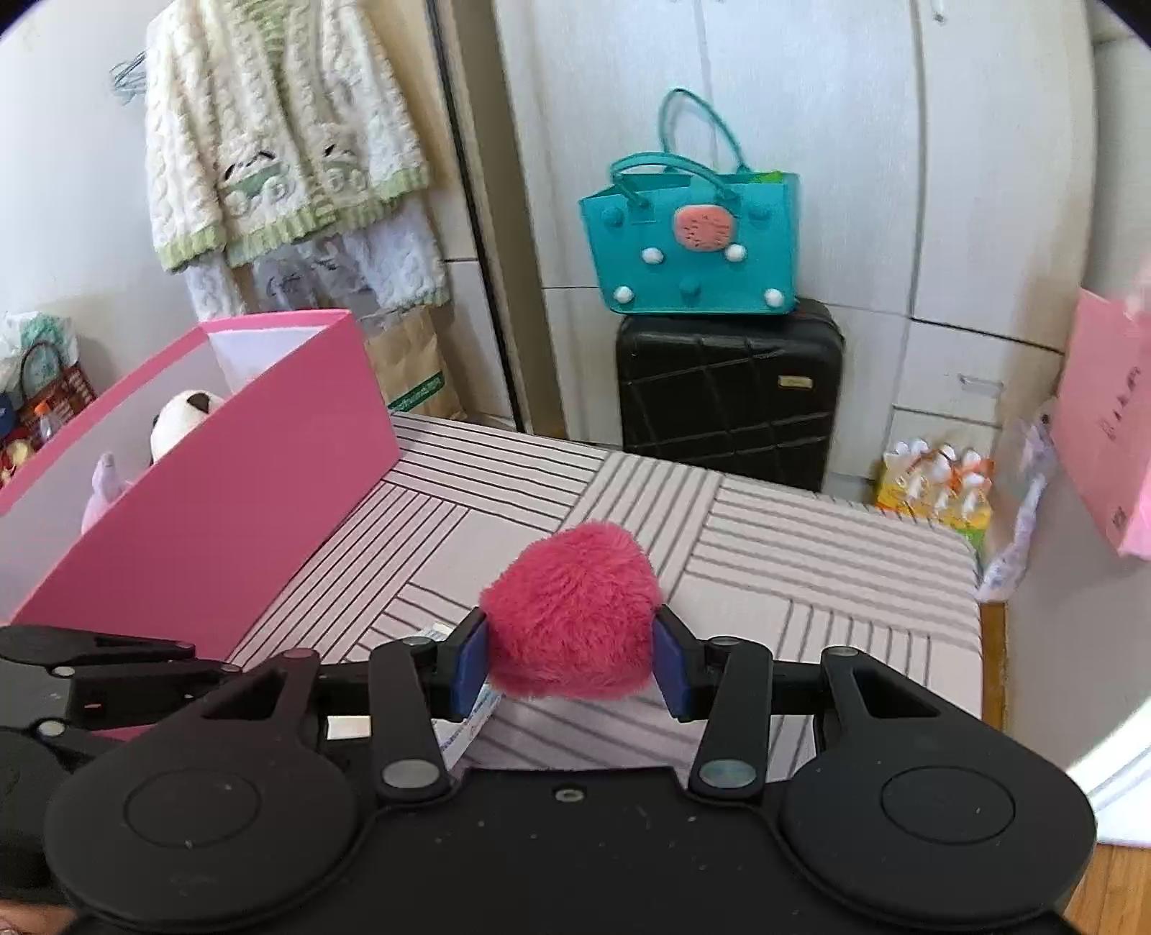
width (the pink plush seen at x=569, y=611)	46 millimetres
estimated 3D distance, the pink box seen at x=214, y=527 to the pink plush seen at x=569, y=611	194 millimetres
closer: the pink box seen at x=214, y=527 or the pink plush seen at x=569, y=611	the pink plush
